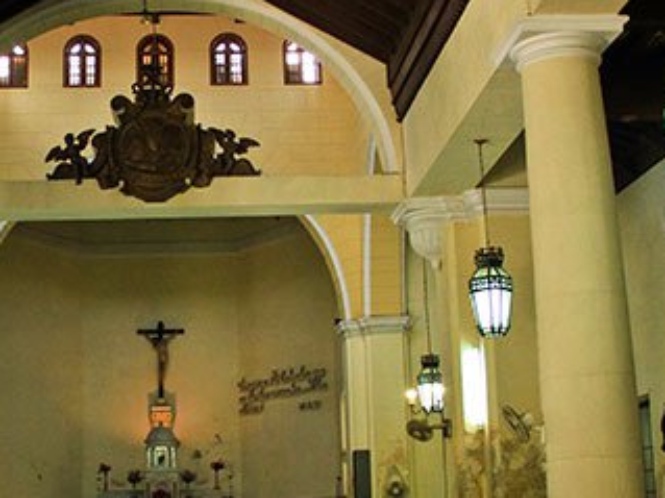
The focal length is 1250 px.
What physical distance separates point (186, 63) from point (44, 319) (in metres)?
8.91

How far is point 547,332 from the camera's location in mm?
9433

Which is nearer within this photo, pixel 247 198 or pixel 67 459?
pixel 247 198

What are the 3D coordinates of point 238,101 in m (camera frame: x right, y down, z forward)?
(-1.80, -2.83, 23.98)

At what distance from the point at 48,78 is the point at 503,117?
46.3 ft

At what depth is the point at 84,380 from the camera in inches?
1223

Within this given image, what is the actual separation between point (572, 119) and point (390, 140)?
246 inches

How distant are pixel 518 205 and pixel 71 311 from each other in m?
19.0

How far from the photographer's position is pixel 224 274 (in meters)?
32.2

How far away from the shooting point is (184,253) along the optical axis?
32.0 meters

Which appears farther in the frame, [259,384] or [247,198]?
[259,384]

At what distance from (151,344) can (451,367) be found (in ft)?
59.0

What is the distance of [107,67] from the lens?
80.8ft

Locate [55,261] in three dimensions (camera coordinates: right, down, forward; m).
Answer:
(-6.90, 0.30, 30.62)

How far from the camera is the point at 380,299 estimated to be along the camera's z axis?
22.9 metres

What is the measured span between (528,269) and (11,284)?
18287 millimetres

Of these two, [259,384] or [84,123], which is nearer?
[84,123]

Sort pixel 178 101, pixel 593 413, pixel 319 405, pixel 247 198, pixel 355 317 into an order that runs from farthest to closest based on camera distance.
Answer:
pixel 319 405
pixel 355 317
pixel 247 198
pixel 178 101
pixel 593 413

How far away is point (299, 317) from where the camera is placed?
30255 mm

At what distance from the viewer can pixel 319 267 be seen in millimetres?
30014

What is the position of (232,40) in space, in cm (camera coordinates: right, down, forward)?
(-198, -410, 2468)

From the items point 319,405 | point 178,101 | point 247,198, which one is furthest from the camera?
point 319,405

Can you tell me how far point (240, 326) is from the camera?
31841mm
